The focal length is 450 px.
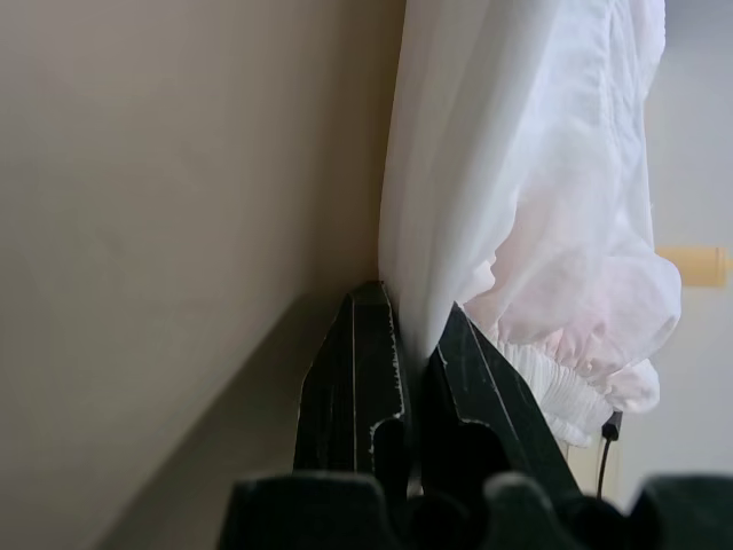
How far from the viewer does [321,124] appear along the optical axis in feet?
0.281

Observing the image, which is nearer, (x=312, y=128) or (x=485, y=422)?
(x=485, y=422)

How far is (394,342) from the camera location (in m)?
0.067

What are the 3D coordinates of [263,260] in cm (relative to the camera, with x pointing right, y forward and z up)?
(-1.7, 7.9, 0.2)

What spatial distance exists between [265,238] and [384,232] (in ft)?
0.069

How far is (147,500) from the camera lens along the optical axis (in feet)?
0.220

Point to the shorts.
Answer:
[540,206]

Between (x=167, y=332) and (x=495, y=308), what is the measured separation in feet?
0.249

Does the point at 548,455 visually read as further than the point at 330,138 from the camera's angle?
No

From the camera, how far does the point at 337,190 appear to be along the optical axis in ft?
0.297

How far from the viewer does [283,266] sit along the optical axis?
83mm

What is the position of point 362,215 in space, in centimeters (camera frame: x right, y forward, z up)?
(0.0, 9.7, 1.2)

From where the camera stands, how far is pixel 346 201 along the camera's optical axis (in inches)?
3.66

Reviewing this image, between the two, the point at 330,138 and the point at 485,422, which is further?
the point at 330,138

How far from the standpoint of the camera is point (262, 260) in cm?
7.9

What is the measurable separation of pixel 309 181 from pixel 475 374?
0.151ft

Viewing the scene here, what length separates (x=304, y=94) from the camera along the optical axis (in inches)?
3.23

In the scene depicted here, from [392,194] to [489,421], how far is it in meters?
0.040
